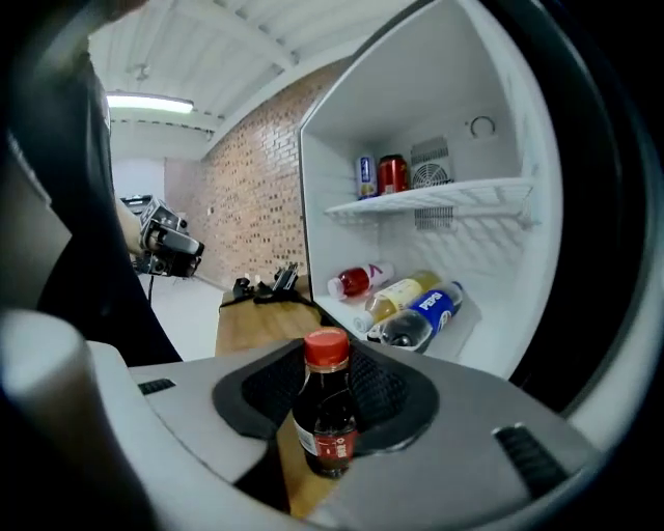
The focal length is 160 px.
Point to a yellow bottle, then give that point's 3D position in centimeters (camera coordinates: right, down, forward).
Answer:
[400,294], at (11.4, 5.3, 23.9)

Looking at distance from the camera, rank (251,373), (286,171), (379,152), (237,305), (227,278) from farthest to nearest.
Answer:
(227,278), (286,171), (237,305), (379,152), (251,373)

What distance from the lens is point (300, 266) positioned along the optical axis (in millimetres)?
1444

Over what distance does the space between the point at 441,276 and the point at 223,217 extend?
8.433 ft

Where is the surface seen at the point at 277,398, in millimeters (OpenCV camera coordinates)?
(-33, 84, 75)

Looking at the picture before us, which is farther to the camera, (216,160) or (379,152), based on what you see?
(216,160)

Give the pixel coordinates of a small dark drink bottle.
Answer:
[324,420]

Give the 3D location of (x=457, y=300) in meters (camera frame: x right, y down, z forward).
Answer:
(0.201, 0.062, 0.207)

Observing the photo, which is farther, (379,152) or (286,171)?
(286,171)

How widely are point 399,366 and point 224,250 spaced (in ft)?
8.882

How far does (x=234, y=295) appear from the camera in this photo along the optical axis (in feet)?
1.798

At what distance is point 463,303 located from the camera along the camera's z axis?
0.242 metres

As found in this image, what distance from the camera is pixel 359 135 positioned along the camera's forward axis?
317 mm

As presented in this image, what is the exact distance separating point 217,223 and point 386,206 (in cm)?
269.8

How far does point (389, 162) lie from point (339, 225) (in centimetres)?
18.4

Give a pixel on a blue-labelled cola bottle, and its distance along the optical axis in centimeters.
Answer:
(421, 316), 16.9 centimeters

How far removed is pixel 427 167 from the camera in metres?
0.264

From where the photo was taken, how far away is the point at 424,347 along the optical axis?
0.498ft

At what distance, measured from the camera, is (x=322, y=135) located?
0.310 metres

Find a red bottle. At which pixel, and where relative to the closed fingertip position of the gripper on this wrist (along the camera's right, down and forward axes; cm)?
(358, 281), offset (6.9, -0.7, 24.5)

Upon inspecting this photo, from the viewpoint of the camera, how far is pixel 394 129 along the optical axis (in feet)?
0.930
